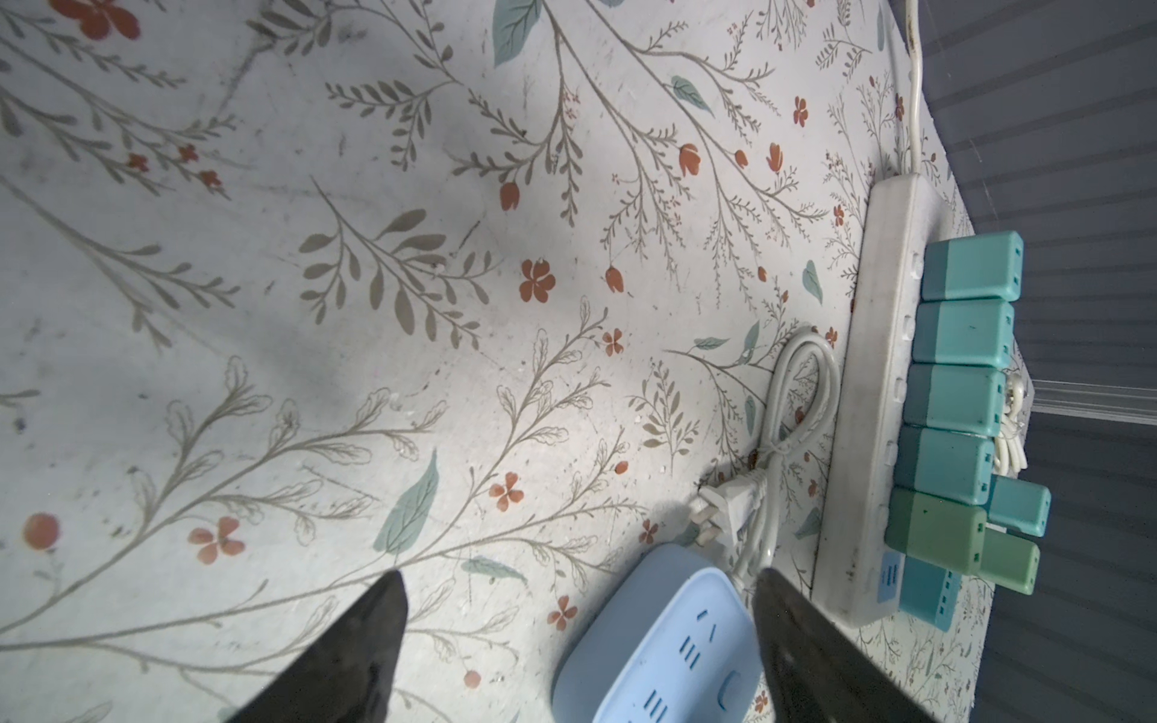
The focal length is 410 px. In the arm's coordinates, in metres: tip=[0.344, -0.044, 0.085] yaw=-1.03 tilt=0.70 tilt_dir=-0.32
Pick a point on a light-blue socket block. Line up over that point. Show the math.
Light-blue socket block: pixel (942, 460)
Spot straight below the gripper: (472, 499)
Error right in the image: about 0.301 m
Error up in the image: about -0.017 m (measured parallel to the ground, though from here the point appears above the landing spot)
Image right, in the arm's axes = (cos(yaw), sin(yaw)) = (cos(-1.03), sin(-1.03)) = (0.515, -0.857)
Image up, in the arm's axes = (-sin(yaw), cos(yaw)) = (0.857, 0.515)
Move = error right * image right + error up * image up = 0.301 * (0.515, -0.857) + (-0.017) * (0.857, 0.515) = (0.140, -0.267) m
Target = tip + move = (0.344, -0.044) + (0.140, -0.267) = (0.484, -0.311) m
Distance to move = sqrt(0.140^2 + (-0.267)^2) = 0.301 m
Lined up already (within 0.02 m)? 0.301 >= 0.02, so no
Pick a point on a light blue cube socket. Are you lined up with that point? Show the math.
Light blue cube socket: pixel (974, 267)
Spot straight below the gripper: (472, 499)
Error right in the image: about 0.323 m
Error up in the image: about 0.103 m
Image right, in the arm's axes = (cos(yaw), sin(yaw)) = (cos(-1.03), sin(-1.03)) = (0.515, -0.857)
Image up, in the arm's axes = (-sin(yaw), cos(yaw)) = (0.857, 0.515)
Move = error right * image right + error up * image up = 0.323 * (0.515, -0.857) + 0.103 * (0.857, 0.515) = (0.255, -0.224) m
Target = tip + move = (0.344, -0.044) + (0.255, -0.224) = (0.599, -0.268) m
Distance to move = sqrt(0.255^2 + (-0.224)^2) = 0.339 m
Lined up (within 0.02 m)? 0.339 >= 0.02, so no
